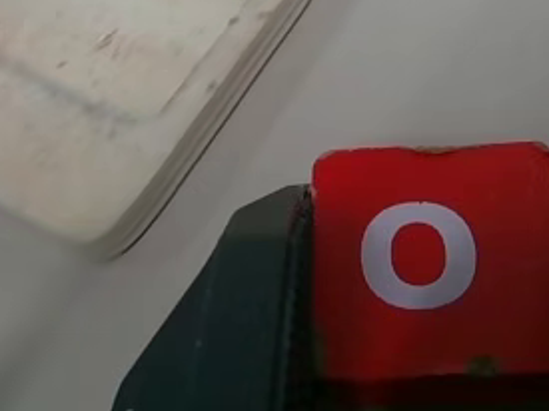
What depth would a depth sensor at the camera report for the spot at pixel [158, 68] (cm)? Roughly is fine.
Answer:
Depth: 12 cm.
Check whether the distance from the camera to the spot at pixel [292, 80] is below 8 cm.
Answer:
No.
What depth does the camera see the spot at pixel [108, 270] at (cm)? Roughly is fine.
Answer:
I'd say 11 cm.
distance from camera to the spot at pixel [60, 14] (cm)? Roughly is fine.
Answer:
It's roughly 13 cm from the lens.
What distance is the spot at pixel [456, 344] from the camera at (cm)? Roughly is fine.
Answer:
Somewhere near 8 cm.
